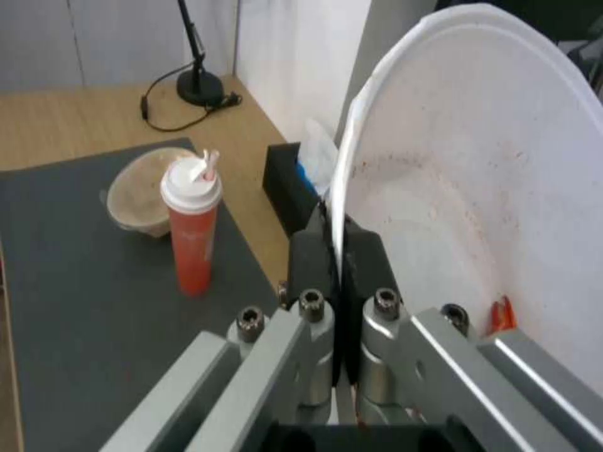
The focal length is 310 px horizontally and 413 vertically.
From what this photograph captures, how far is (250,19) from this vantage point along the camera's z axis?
1.002m

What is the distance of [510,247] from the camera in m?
0.209

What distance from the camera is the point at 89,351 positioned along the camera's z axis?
1.577ft

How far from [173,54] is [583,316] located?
1.526 m

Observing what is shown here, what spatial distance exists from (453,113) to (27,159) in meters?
0.849

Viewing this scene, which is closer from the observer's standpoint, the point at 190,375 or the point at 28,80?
the point at 190,375

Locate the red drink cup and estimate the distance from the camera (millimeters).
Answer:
[190, 228], 472 millimeters

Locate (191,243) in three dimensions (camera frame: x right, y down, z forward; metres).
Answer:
(-0.178, 0.023, 0.492)

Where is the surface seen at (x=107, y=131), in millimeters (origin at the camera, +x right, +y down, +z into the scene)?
(-501, -180, 778)

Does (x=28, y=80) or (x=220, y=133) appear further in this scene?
(x=28, y=80)

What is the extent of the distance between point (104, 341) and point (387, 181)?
50.7 centimetres

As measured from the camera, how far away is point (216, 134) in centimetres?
88.9

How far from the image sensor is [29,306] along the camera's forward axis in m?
0.496

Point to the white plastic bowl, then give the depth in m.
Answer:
[478,182], 0.208 m

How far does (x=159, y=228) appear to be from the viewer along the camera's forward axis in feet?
1.970

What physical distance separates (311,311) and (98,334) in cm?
54.3

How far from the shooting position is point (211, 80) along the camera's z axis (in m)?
1.010

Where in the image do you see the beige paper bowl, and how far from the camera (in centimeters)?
(135, 198), 62.6 centimeters

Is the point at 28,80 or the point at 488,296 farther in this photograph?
the point at 28,80

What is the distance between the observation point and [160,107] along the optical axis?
2.940 feet
